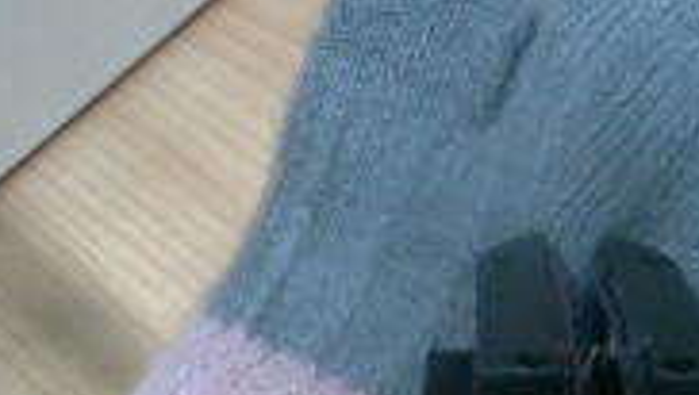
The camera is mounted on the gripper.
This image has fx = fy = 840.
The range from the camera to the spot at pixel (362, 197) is 11.1 cm.
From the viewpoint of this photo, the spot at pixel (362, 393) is 10.1 cm away.
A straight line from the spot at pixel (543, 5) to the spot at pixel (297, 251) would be 4.6 cm long.
